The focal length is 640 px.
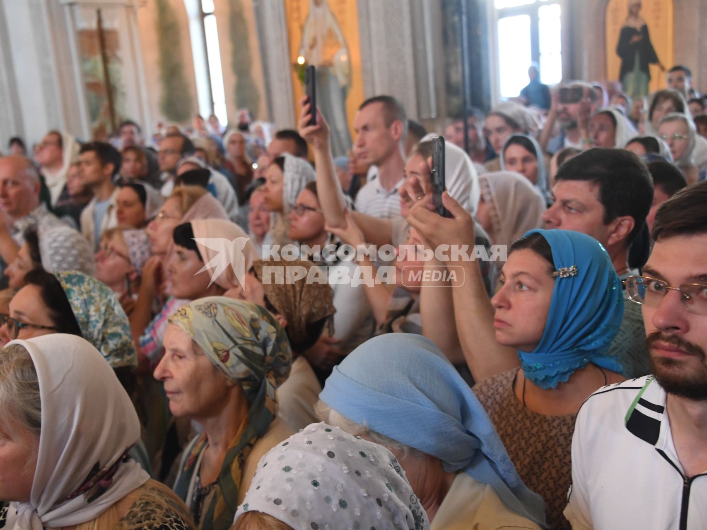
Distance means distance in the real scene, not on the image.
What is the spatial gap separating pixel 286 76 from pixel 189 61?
4.36 meters

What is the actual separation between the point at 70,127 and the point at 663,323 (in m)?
12.4

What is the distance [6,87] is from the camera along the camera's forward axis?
1171cm

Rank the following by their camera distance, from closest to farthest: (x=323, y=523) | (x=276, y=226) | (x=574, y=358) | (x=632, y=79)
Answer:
(x=323, y=523) < (x=574, y=358) < (x=276, y=226) < (x=632, y=79)

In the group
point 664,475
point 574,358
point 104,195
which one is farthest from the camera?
point 104,195

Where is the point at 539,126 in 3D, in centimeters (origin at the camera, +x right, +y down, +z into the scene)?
(182, -135, 632)

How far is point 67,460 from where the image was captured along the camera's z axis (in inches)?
58.3

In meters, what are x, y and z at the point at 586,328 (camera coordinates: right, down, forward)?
(0.58, 0.16, 1.62)

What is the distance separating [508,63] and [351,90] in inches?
86.4

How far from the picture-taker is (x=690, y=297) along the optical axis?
1.10 meters

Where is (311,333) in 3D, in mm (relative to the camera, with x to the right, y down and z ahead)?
(-159, 261, 2446)

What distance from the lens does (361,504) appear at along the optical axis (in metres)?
0.97

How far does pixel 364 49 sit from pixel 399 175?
525 centimetres

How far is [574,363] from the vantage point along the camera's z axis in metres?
1.63

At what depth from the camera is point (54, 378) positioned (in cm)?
150

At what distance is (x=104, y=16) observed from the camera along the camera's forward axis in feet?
39.0

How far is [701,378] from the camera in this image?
109cm

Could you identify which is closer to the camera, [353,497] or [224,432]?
[353,497]

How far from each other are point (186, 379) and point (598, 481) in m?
1.13

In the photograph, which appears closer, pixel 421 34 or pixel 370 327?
pixel 370 327

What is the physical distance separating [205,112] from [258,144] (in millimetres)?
5151

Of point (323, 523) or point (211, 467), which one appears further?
point (211, 467)

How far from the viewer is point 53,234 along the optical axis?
327 centimetres
